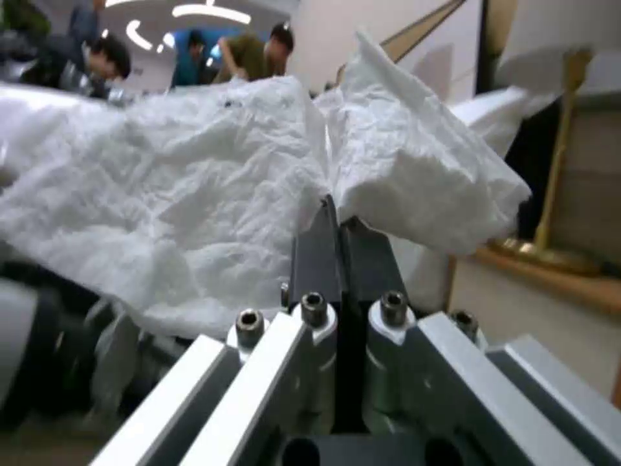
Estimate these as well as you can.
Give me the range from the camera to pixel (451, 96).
Roughly 114.4cm
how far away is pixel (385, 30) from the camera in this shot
Roughly 174.2cm
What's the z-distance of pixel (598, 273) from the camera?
Roughly 66.2cm
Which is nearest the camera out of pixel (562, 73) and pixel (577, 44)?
Pixel (577, 44)
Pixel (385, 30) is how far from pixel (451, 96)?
Roughly 76.8cm
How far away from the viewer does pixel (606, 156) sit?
Roughly 75.7cm
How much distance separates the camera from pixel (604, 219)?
Roughly 75.5cm
